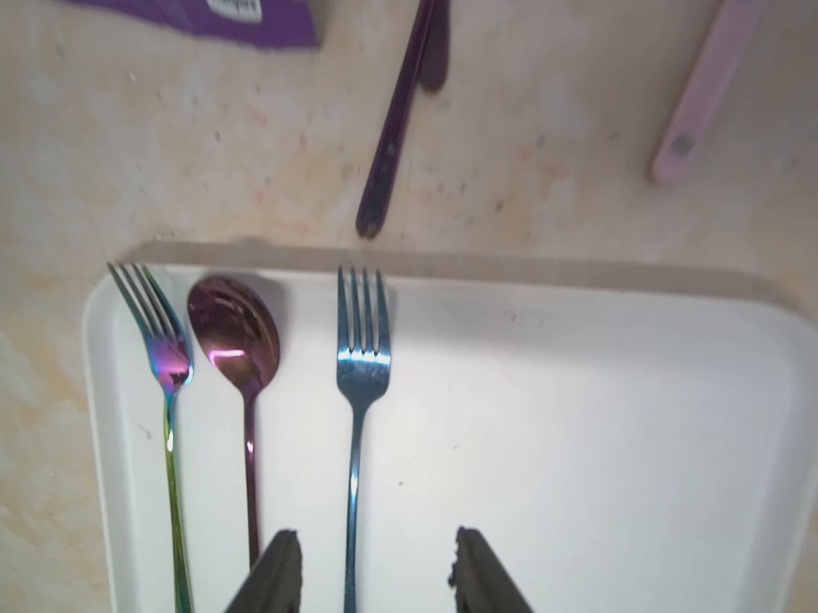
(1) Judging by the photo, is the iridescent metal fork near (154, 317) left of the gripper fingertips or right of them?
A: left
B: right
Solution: A
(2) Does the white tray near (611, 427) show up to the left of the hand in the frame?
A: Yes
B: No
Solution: B
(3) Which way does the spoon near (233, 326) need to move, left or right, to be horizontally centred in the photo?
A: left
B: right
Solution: B
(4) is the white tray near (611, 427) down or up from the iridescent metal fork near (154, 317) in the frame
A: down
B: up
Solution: A
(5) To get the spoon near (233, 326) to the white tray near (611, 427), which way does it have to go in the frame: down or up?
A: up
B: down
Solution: B
